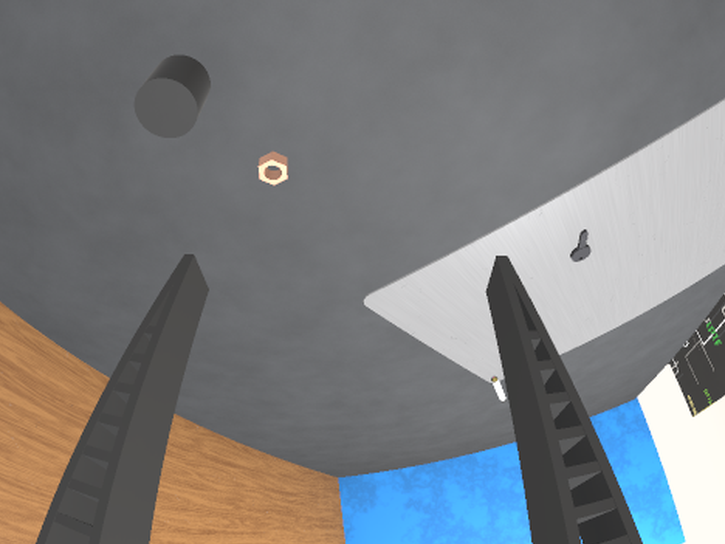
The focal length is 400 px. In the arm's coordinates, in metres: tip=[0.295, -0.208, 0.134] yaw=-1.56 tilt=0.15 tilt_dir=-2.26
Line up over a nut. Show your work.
Nut: at (273, 174)
Spot straight below the gripper: (331, 91)
Error right in the image ≈ -0.038 m
Error up in the image ≈ -0.049 m
Image right, in the arm's axes = (cos(yaw), sin(yaw)) = (cos(-1.56), sin(-1.56)) = (0.011, -1.000)
Image up, in the arm's axes = (-sin(yaw), cos(yaw)) = (1.000, 0.011)
Move = error right * image right + error up * image up = -0.038 * (0.011, -1.000) + (-0.049) * (1.000, 0.011) = (-0.049, 0.037) m
Target = tip + move = (0.295, -0.208) + (-0.049, 0.037) = (0.246, -0.171) m
Distance to move = sqrt((-0.049)^2 + 0.037^2) = 0.061 m
Already lined up (within 0.02 m)? 0.061 >= 0.02, so no
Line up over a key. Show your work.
Key: at (581, 248)
Spot straight below the gripper: (331, 91)
Error right in the image ≈ 0.202 m
Error up in the image ≈ -0.149 m
Image right, in the arm's axes = (cos(yaw), sin(yaw)) = (cos(-1.56), sin(-1.56)) = (0.011, -1.000)
Image up, in the arm's axes = (-sin(yaw), cos(yaw)) = (1.000, 0.011)
Move = error right * image right + error up * image up = 0.202 * (0.011, -1.000) + (-0.149) * (1.000, 0.011) = (-0.147, -0.204) m
Target = tip + move = (0.295, -0.208) + (-0.147, -0.204) = (0.148, -0.412) m
Distance to move = sqrt((-0.147)^2 + (-0.204)^2) = 0.251 m
Already lined up (within 0.02 m)? 0.251 >= 0.02, so no
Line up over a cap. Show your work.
Cap: at (172, 96)
Spot straight below the gripper: (331, 91)
Error right in the image ≈ -0.073 m
Error up in the image ≈ 0.021 m
Image right, in the arm's axes = (cos(yaw), sin(yaw)) = (cos(-1.56), sin(-1.56)) = (0.011, -1.000)
Image up, in the arm's axes = (-sin(yaw), cos(yaw)) = (1.000, 0.011)
Move = error right * image right + error up * image up = -0.073 * (0.011, -1.000) + 0.021 * (1.000, 0.011) = (0.020, 0.073) m
Target = tip + move = (0.295, -0.208) + (0.020, 0.073) = (0.315, -0.135) m
Distance to move = sqrt(0.020^2 + 0.073^2) = 0.076 m
Already lined up (within 0.02 m)? 0.076 >= 0.02, so no
